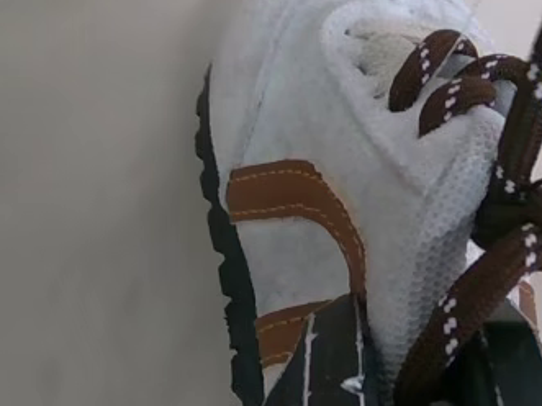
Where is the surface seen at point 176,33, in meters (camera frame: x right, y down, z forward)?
(-0.026, -0.047, 0.186)

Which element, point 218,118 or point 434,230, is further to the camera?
point 218,118

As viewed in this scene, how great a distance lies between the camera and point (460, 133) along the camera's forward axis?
0.077 m

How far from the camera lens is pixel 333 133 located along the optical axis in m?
0.103

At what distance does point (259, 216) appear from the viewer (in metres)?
0.119

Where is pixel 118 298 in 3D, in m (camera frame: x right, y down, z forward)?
(-0.034, 0.021, 0.146)

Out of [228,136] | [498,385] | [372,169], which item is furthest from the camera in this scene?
[228,136]

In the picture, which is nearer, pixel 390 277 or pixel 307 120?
pixel 390 277

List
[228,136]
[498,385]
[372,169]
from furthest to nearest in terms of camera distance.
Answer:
[228,136] > [372,169] > [498,385]

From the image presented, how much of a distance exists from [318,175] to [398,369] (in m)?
0.040

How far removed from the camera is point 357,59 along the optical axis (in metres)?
0.114

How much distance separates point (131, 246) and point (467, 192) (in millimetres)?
97

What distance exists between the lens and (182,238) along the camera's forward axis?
15.5 centimetres

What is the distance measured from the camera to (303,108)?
115 millimetres

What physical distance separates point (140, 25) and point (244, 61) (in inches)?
2.29

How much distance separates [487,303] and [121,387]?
9.4 centimetres

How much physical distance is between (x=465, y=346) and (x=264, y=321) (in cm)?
4.9

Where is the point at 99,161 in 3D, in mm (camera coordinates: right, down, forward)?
(-41, -10, 161)

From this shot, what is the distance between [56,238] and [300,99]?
68 millimetres

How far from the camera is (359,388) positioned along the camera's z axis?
65 millimetres

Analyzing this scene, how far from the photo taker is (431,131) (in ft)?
0.273

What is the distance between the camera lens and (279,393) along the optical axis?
6.7 cm
